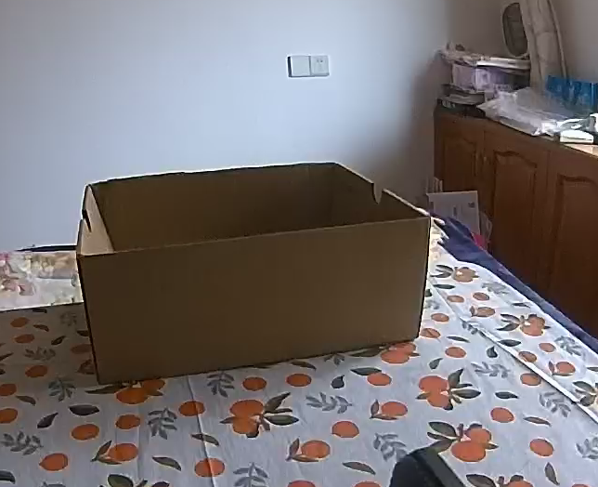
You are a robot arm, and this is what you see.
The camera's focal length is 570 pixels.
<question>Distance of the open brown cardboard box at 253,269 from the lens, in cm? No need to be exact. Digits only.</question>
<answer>46</answer>
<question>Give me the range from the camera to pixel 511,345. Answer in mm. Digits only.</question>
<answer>535</answer>
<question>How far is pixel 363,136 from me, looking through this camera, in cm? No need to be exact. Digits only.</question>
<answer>243</answer>
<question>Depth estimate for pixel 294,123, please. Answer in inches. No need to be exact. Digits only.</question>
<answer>92</answer>
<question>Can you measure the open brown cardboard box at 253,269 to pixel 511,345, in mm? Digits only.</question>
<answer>274</answer>
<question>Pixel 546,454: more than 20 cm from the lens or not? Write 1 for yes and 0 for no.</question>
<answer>1</answer>
